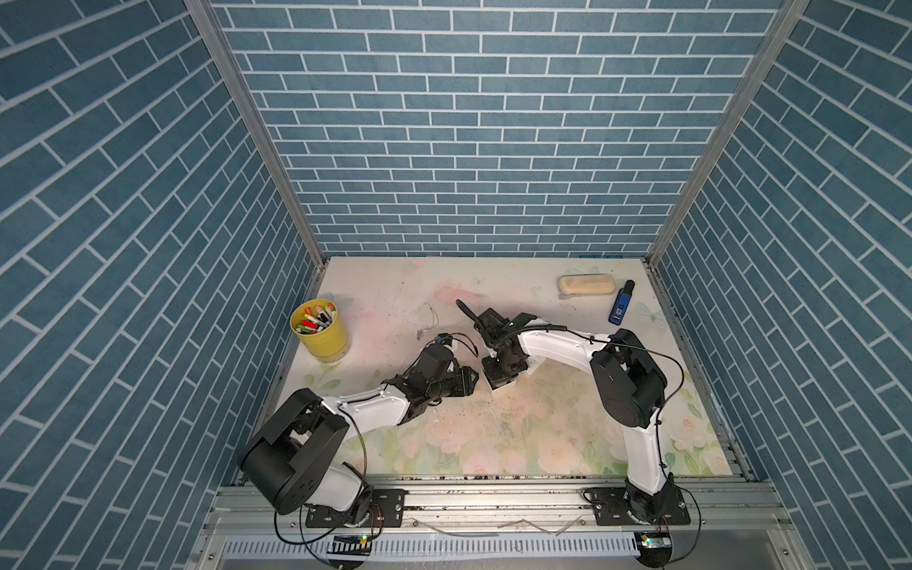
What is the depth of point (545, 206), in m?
1.106
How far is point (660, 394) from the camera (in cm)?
55.6
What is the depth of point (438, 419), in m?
0.878
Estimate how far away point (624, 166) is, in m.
1.004
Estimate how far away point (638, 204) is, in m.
1.101
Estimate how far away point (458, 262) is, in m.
1.237
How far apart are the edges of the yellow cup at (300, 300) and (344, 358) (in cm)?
19.3
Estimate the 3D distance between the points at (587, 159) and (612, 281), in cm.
39.2
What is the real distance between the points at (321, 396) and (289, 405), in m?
0.481
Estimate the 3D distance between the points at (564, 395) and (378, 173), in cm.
81.0
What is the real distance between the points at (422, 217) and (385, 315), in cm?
33.5
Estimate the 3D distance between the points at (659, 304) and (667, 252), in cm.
20.4
